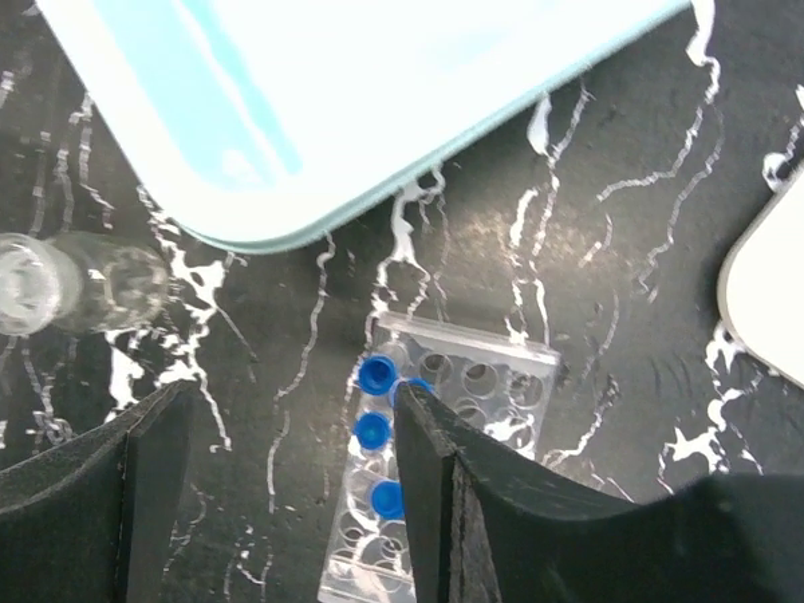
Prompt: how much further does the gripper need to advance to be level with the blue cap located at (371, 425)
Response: ~0.8 in

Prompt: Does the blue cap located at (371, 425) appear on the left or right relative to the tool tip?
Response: right

